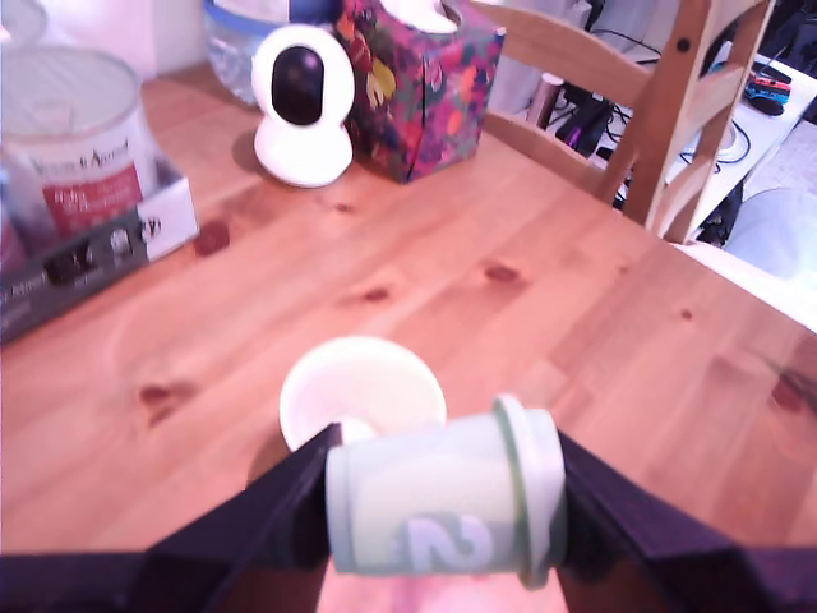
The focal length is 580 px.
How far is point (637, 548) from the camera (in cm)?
7.9
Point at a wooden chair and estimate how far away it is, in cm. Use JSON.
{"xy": [664, 116], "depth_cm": 65.9}
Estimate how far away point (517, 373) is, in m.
0.411
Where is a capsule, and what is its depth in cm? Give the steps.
Position in the image: (446, 510)
Edges: (326, 491), (563, 491)
Apparent size = 563 - 326 = 237 px
Physical size: about 4.2 cm
Depth = focal length * physical size / apparent size = 580 * 4.2 / 237 = 10.3 cm
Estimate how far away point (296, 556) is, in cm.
9.9
